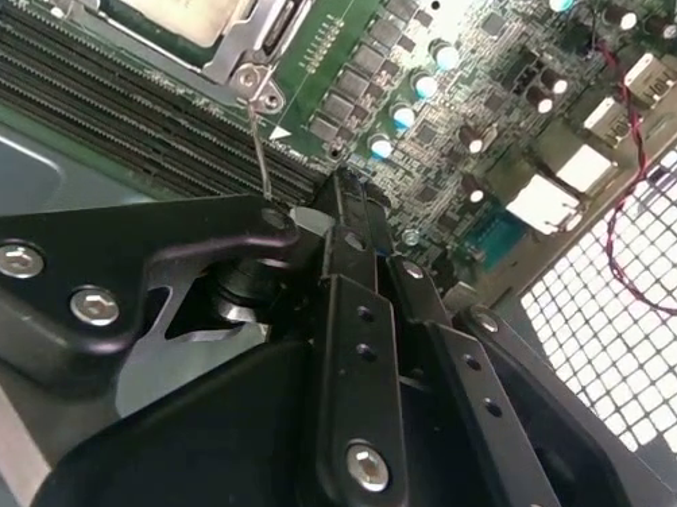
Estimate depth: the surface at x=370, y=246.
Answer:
Maybe 12.3 cm.
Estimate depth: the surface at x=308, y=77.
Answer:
Maybe 19.7 cm.
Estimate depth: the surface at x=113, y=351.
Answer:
Maybe 6.6 cm.
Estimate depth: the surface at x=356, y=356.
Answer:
Maybe 8.1 cm.
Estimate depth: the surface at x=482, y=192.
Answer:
Maybe 21.4 cm.
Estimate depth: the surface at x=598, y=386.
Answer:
Maybe 16.5 cm.
